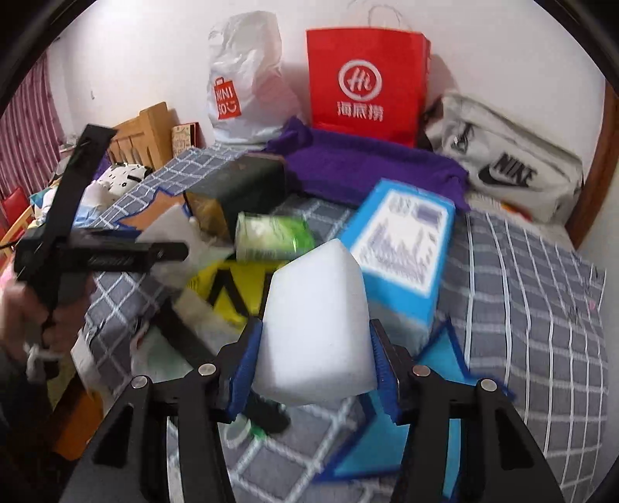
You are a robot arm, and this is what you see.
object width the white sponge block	0.051 meters.
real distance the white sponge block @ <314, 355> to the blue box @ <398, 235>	0.132 meters.
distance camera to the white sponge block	0.091 meters.
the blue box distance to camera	0.186 meters.
